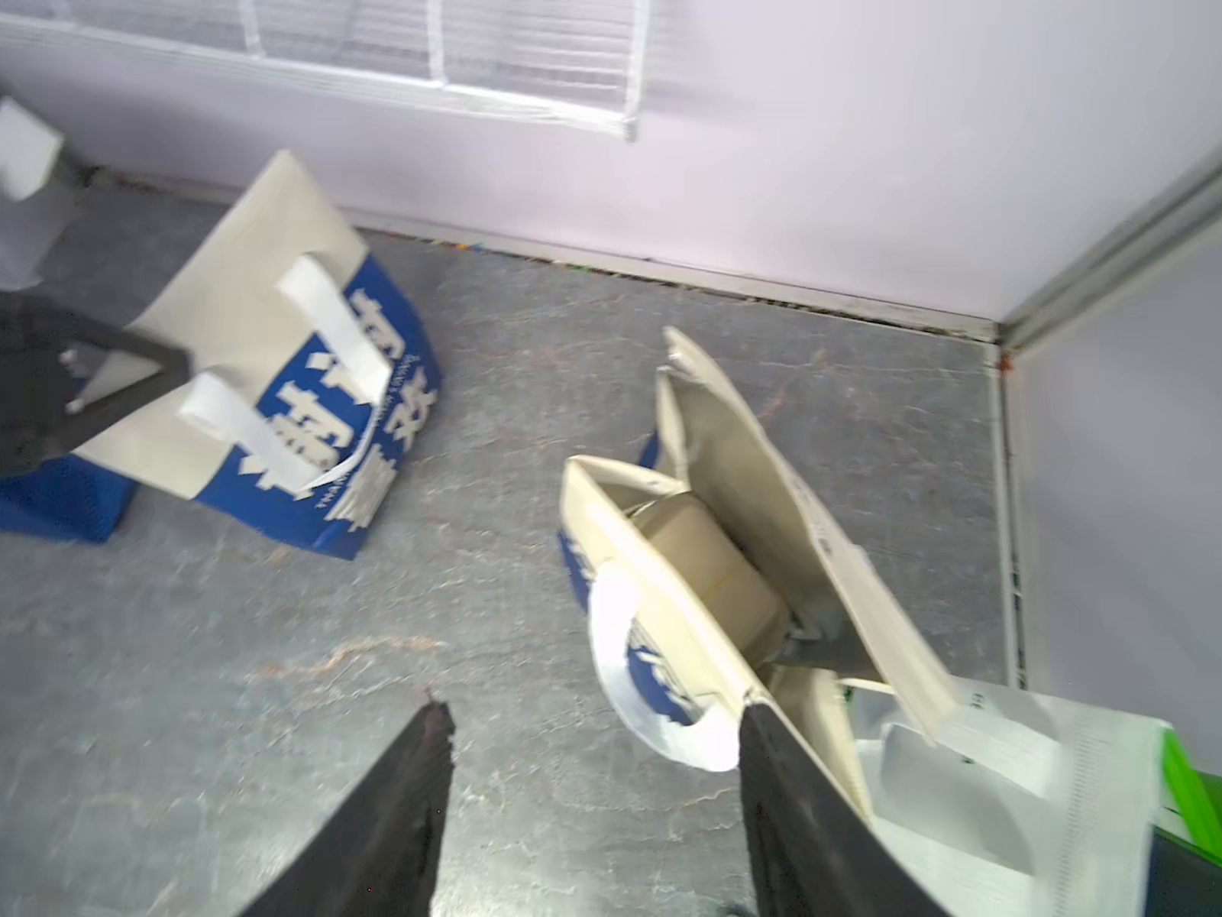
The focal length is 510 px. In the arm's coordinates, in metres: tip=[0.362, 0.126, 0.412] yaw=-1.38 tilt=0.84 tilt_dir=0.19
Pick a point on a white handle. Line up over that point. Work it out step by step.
White handle: pixel (700, 746)
Spot straight below the gripper: (590, 681)
Gap right in the image: about 0.062 m
Gap up in the image: about -0.027 m
Image right, in the arm's axes = (cos(yaw), sin(yaw)) = (cos(-1.38), sin(-1.38)) = (0.190, -0.982)
Image up, in the arm's axes = (-sin(yaw), cos(yaw)) = (0.982, 0.190)
Move = gap right * image right + gap up * image up = 0.062 * (0.190, -0.982) + (-0.027) * (0.982, 0.190) = (-0.015, -0.066) m
Goal = tip + move = (0.362, 0.126) + (-0.015, -0.066) = (0.347, 0.060) m
Length of the move = sqrt((-0.015)^2 + (-0.066)^2) = 0.068 m
Lined up before the move (within 0.02 m)? 0.068 >= 0.02, so no
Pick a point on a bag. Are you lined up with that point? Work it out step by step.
Bag: pixel (282, 441)
Spot straight below the gripper: (590, 681)
Gap right in the image: about -0.211 m
Gap up in the image: about 0.142 m
Image right, in the arm's axes = (cos(yaw), sin(yaw)) = (cos(-1.38), sin(-1.38)) = (0.190, -0.982)
Image up, in the arm's axes = (-sin(yaw), cos(yaw)) = (0.982, 0.190)
Move = gap right * image right + gap up * image up = -0.211 * (0.190, -0.982) + 0.142 * (0.982, 0.190) = (0.099, 0.234) m
Goal = tip + move = (0.362, 0.126) + (0.099, 0.234) = (0.461, 0.360) m
Length of the move = sqrt(0.099^2 + 0.234^2) = 0.254 m
Lined up (within 0.02 m)? 0.254 >= 0.02, so no
